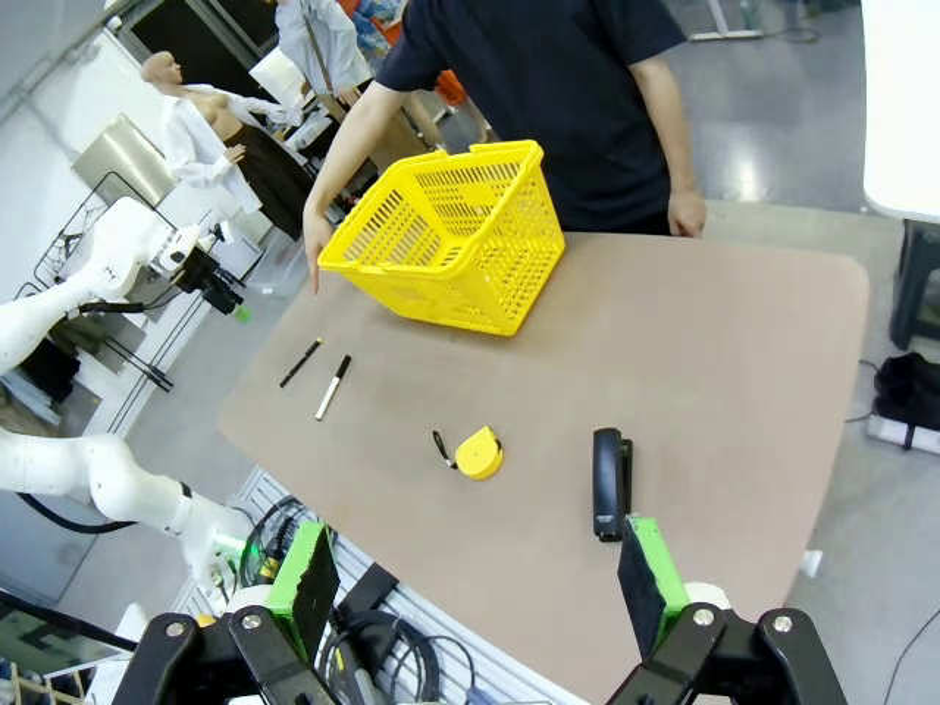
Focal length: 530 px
length estimate for the stapler at pixel (610,482)	12.0 cm
the stapler at pixel (610,482) distance to camera	52.6 cm
